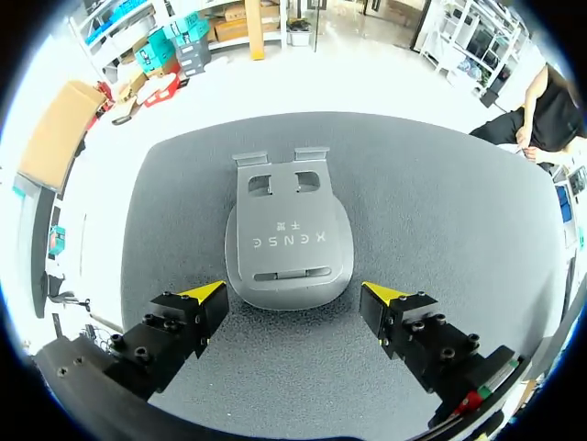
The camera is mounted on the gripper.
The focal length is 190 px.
* **closest between the grey metal phone stand near [288, 241] and the spot at pixel [193, 215]:** grey metal phone stand near [288, 241]
* **closest between the spot at pixel [312, 212] and the spot at pixel [204, 309]:** spot at pixel [204, 309]
* **closest between the spot at pixel [207, 78] and the spot at pixel [437, 262]:** spot at pixel [437, 262]
* **closest between the spot at pixel [309, 85] and the spot at pixel [133, 253]:** spot at pixel [133, 253]
* **the spot at pixel [309, 85] distance from the grey metal phone stand near [288, 241] (centimetres):** 148.3
